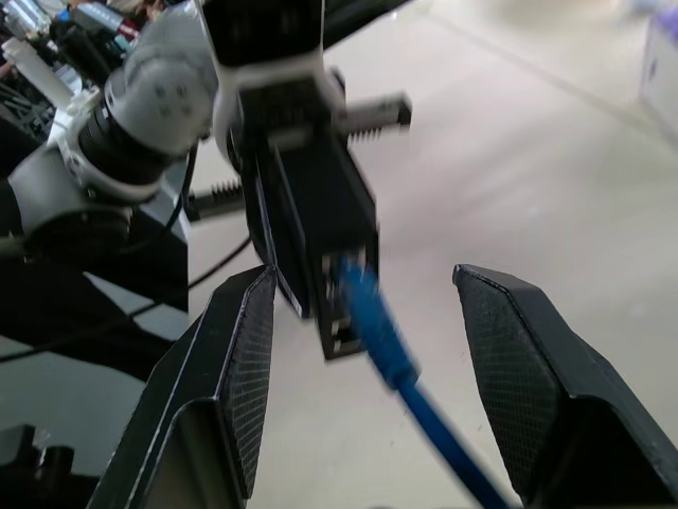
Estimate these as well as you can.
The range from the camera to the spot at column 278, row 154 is 14.4 centimetres.
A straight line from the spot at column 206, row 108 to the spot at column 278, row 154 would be 10.1 centimetres long.
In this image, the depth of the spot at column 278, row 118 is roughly 15.0 centimetres.
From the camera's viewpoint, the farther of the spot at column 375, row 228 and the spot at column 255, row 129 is the spot at column 255, row 129.
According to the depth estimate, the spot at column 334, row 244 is 11.6 centimetres from the camera.
